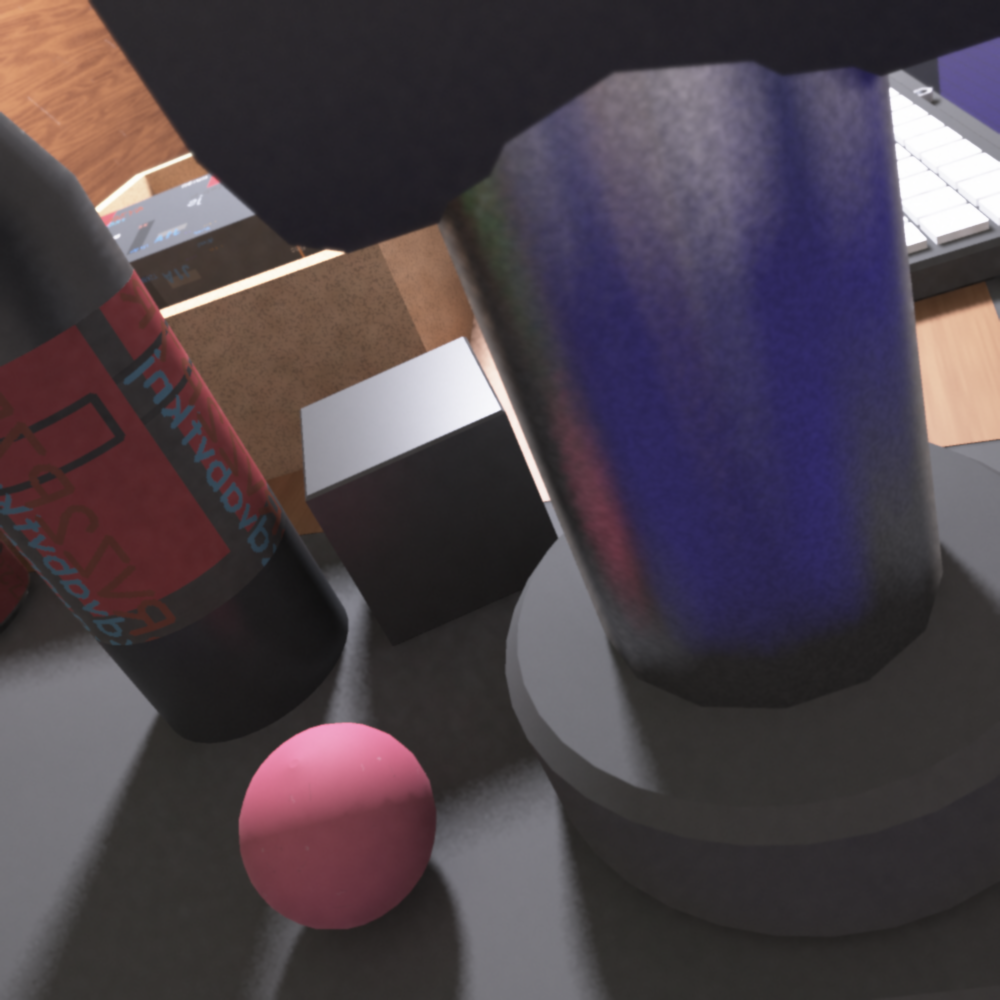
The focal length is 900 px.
Prompt: Give the depth of the ball at (337, 826) relative to the camera. In m, please. Just the number.
Response: 0.16

Prompt: Estimate, in the real 3D scene, the distance from the ball at (337, 826) to the point at (304, 392). In m, please. Just the number.
Response: 0.21

Prompt: Guess how far the point at (719, 185) is from the lens. In m, please. Just the number.
Response: 0.10

Prompt: please estimate depth for the cube at (424, 491)
In m, please. Just the number.
Response: 0.23

Prompt: What's the camera's distance to the point at (321, 297), in m? Just the number.
Response: 0.32

